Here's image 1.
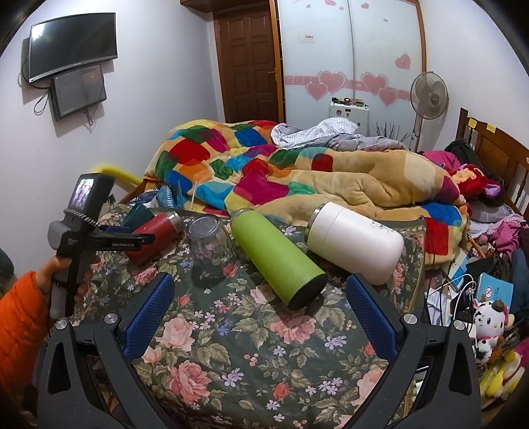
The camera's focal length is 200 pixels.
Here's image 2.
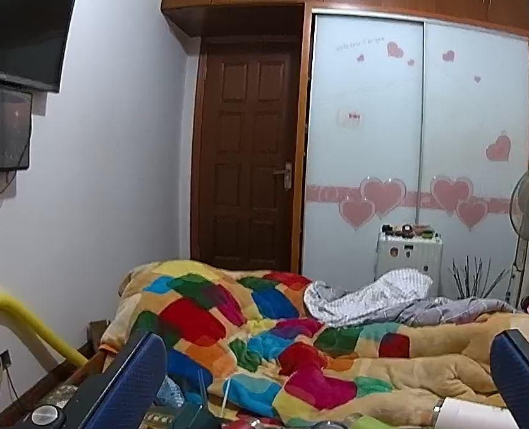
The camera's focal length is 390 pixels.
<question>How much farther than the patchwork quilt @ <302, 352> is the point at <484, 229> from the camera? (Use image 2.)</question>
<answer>The offset in depth of the point at <484, 229> relative to the patchwork quilt @ <302, 352> is 1275 mm.</answer>
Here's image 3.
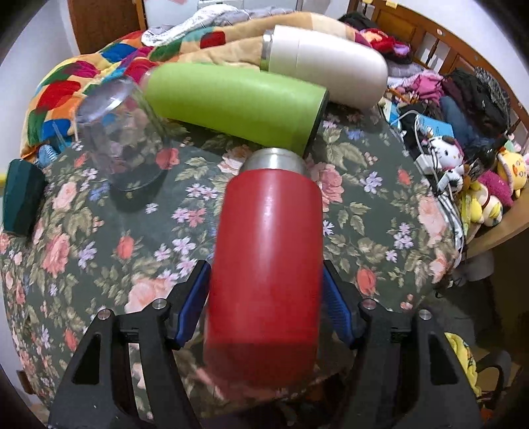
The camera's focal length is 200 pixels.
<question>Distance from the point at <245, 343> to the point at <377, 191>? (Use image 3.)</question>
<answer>The Euclidean distance from the point at <377, 191> to the point at <245, 343> measures 169 mm.</answer>
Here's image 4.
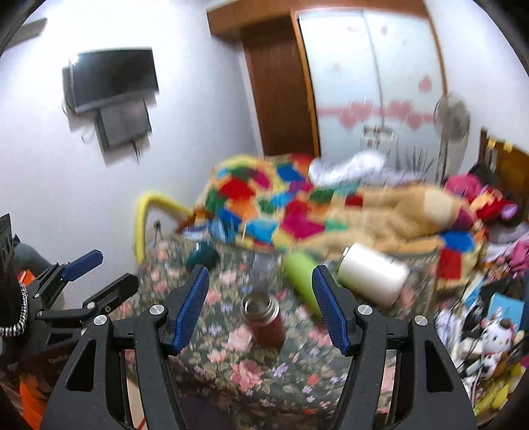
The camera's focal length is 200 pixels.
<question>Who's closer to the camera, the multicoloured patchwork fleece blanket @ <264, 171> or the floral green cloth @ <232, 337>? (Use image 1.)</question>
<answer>Between the multicoloured patchwork fleece blanket @ <264, 171> and the floral green cloth @ <232, 337>, the one that comes first in depth is the floral green cloth.</answer>
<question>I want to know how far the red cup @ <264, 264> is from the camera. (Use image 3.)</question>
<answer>The estimated depth of the red cup @ <264, 264> from the camera is 83 mm.</answer>
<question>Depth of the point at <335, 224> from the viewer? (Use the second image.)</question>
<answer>From where the picture was taken, the point at <335, 224> is about 2385 mm away.</answer>
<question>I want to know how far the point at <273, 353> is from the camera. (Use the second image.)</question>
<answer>The distance from the camera to the point at <273, 353> comes out to 988 mm.</answer>
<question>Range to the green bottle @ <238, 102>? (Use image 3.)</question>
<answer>The distance from the camera to the green bottle @ <238, 102> comes out to 135 mm.</answer>
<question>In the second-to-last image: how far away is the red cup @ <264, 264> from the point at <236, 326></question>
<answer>The red cup @ <264, 264> lies at a distance from the point at <236, 326> of about 30 mm.</answer>
